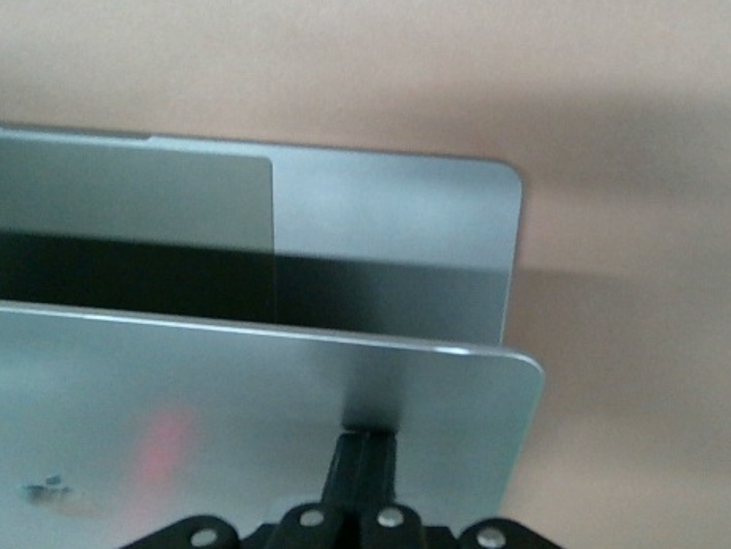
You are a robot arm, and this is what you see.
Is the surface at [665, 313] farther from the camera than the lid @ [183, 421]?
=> yes
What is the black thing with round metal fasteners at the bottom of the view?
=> My gripper
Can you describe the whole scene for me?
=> A smooth silver panel with a rounded corner rises in front of a second silver panel that has a greyish rectangular area set into it, much like a laptop's lid and base. Both are against a plain tan surface with soft shadows on the right. My black gripper, with round metal fasteners, reaches in from the bottom edge.
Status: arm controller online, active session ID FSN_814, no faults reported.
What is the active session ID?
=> FSN_814
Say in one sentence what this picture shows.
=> A partly open silver device that looks like a laptop sits on a plain tan surface, with part of your black gripper in front of it.
